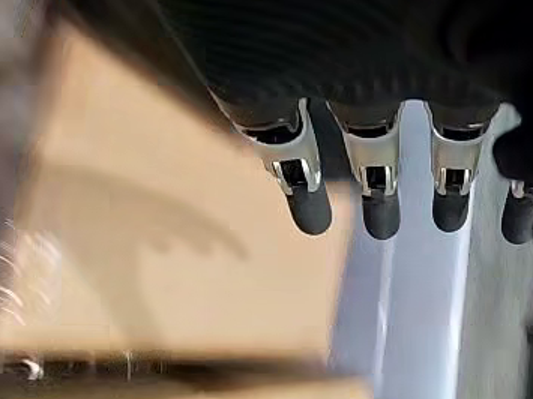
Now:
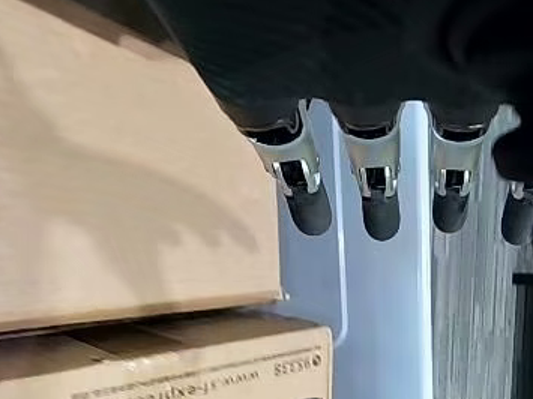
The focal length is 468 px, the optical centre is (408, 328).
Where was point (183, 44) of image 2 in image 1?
on the gripper
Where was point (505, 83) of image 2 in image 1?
on the gripper
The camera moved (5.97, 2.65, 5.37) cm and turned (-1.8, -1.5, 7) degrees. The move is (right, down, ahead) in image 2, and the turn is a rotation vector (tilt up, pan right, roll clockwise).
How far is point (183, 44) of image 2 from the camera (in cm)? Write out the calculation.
In image 1: it moves with the camera, so can't triangulate
Depth by eye ~ 8.2 cm
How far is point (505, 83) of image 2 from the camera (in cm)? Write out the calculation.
In image 1: it moves with the camera, so can't triangulate
Depth by eye ~ 6.1 cm
